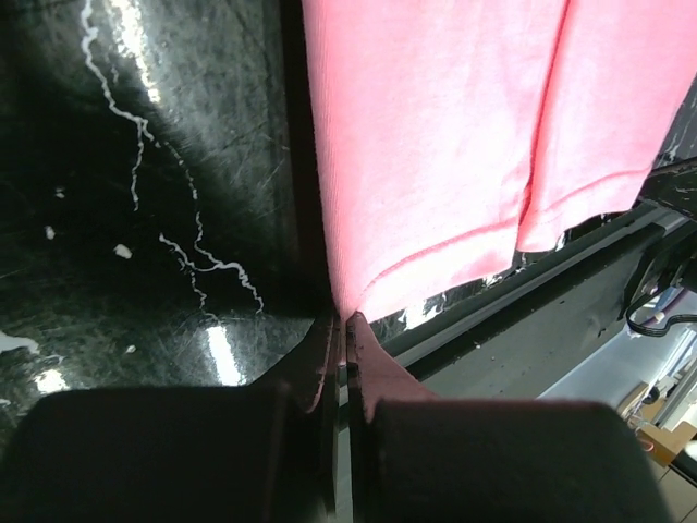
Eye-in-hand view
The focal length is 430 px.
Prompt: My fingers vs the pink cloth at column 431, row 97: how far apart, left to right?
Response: Right 2.6 centimetres.

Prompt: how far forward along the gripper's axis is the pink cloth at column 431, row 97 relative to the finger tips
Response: 3.7 centimetres.

